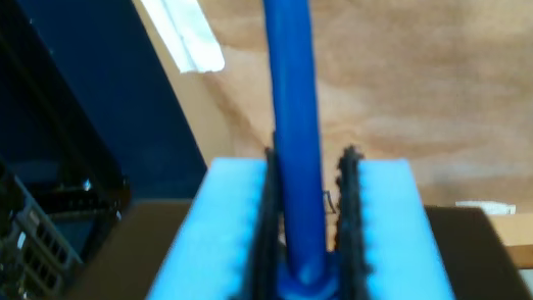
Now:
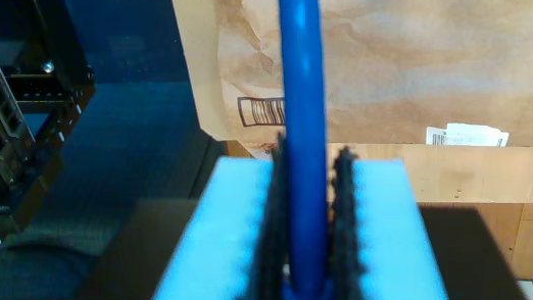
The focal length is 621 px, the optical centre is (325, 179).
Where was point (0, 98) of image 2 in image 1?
[47, 240]
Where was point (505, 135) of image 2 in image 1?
[513, 206]
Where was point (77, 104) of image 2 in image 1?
[116, 211]
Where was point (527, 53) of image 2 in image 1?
[522, 139]
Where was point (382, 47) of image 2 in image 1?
[384, 145]
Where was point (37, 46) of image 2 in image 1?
[74, 167]
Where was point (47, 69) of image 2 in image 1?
[86, 187]
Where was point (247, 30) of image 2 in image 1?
[259, 143]
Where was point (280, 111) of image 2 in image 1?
hidden
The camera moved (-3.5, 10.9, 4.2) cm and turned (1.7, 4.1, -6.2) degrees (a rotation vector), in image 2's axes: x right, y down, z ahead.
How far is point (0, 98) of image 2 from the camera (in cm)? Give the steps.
In image 1: (47, 240)
Lens distortion: small
With the camera's turn undone = (47, 240) rotated by (-1.7, -4.1, 6.2) degrees = (-15, 227)
Disparity in y = 227 − 98 = 129 px
Pixels from centre = 227 − 179 = 48 px
Depth = (focal length × move down − pixels from centre × move ahead) ÷ disparity = (621 × 10.9 − 48 × 4.2) ÷ 129 = (6768.9 − 201.6) ÷ 129 = 6567.3 ÷ 129 = 50.9 cm
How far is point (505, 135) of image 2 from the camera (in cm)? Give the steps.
In image 1: (513, 206)
Lens distortion: small
With the camera's turn undone = (513, 206) rotated by (-1.7, -4.1, 6.2) degrees = (461, 241)
Disparity in y = 241 − 135 = 106 px
Pixels from centre = 241 − 179 = 62 px
Depth = (focal length × move down − pixels from centre × move ahead) ÷ disparity = (621 × 10.9 − 62 × 4.2) ÷ 106 = (6768.9 − 260.4) ÷ 106 = 6508.5 ÷ 106 = 61.4 cm
